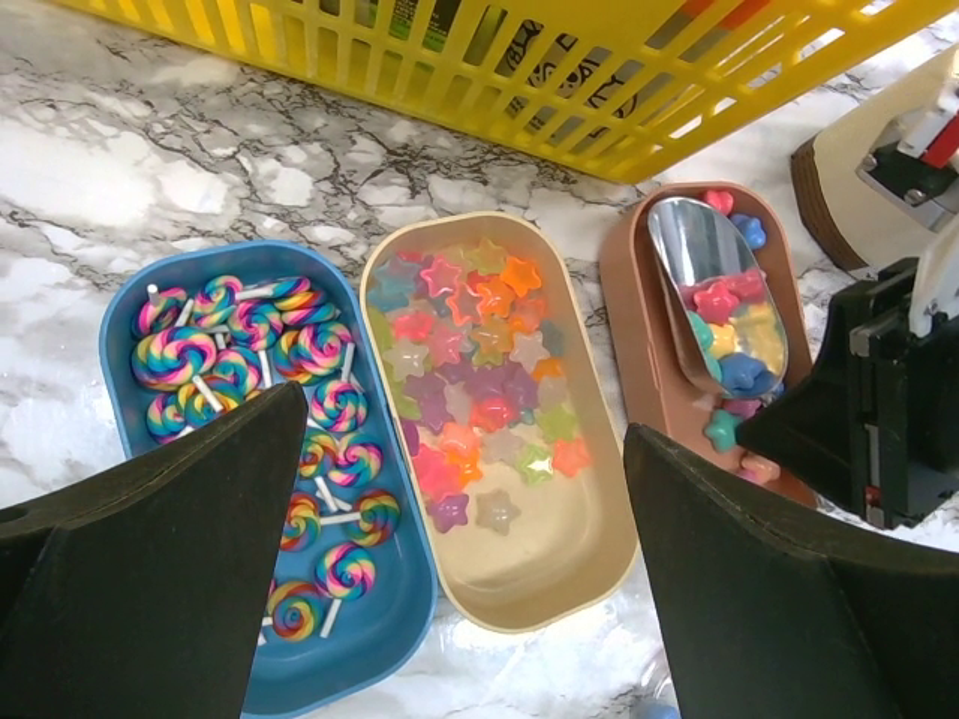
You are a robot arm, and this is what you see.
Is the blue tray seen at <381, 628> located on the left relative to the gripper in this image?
yes
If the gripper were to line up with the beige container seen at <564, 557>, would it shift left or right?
Easy: right.
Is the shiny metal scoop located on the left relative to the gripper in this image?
no
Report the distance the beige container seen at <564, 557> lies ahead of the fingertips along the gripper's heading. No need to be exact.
4 cm or so.
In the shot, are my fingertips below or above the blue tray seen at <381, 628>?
The fingertips appear above the blue tray seen at <381, 628> in the shot.
